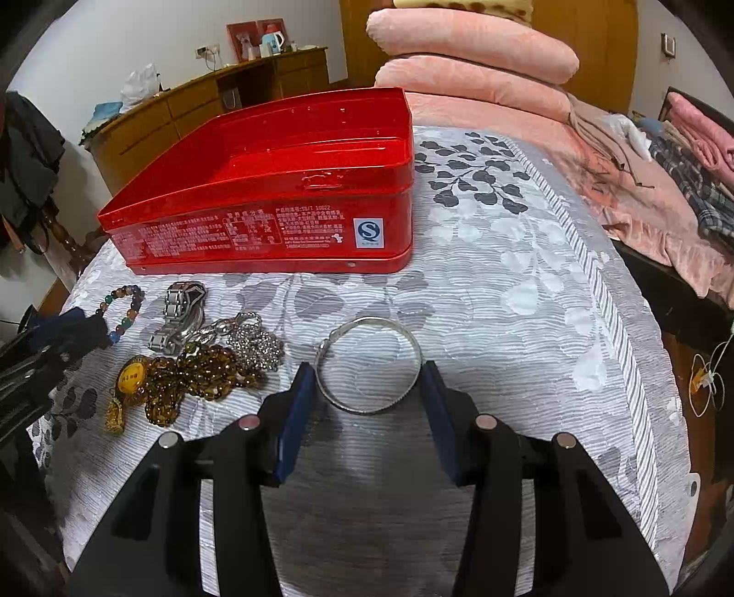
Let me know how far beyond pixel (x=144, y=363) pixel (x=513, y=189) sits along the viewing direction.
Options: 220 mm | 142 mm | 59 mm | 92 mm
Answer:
92 mm
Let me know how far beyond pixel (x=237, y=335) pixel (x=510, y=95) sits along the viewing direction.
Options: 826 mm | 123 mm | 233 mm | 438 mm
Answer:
438 mm
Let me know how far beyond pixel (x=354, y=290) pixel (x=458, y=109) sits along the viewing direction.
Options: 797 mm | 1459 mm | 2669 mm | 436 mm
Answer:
436 mm
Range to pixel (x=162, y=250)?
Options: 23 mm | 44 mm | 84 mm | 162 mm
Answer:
162 mm
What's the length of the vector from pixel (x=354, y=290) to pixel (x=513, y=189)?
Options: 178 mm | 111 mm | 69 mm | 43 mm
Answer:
178 mm
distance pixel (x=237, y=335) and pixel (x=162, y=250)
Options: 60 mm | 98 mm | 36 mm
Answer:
98 mm
